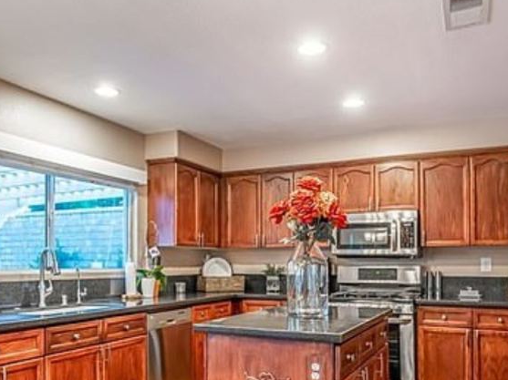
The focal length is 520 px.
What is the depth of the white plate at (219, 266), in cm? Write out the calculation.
Edges: (201, 269), (232, 269)
Real size ≈ 34.7 cm
Size in pixels = 232 - 201 = 31 px
Distance from the camera = focal length * real size / size in pixels = 520 * 34.7 / 31 = 582.1 cm
